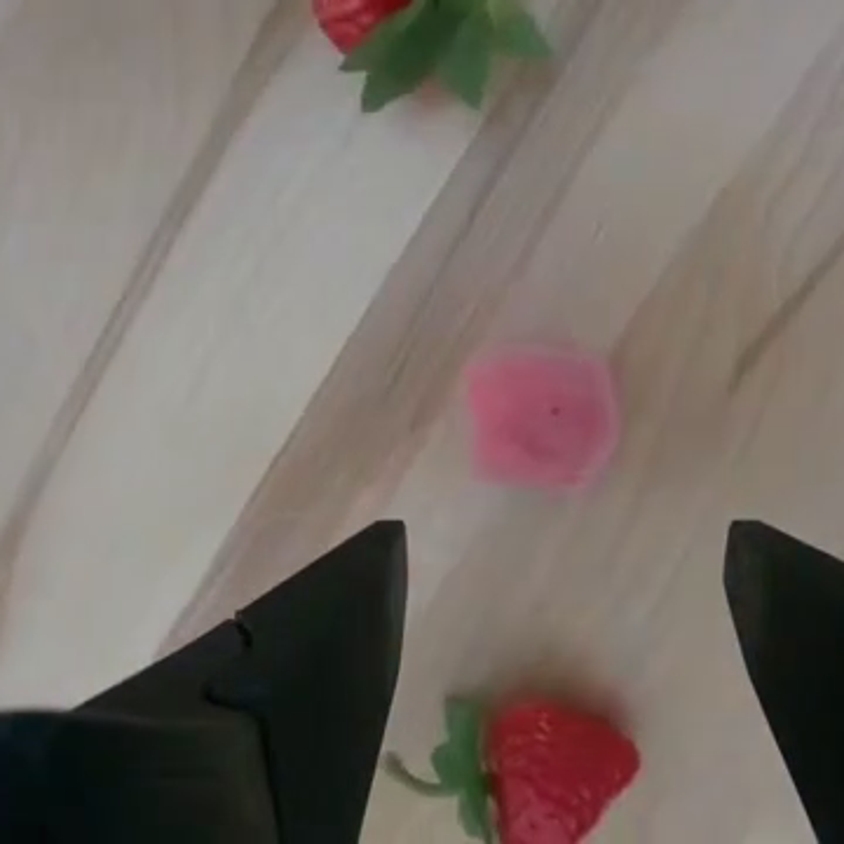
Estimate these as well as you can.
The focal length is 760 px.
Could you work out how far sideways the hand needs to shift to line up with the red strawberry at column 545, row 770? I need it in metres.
left by 0.002 m
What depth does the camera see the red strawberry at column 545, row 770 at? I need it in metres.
0.151 m
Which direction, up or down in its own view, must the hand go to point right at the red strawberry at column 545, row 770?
down
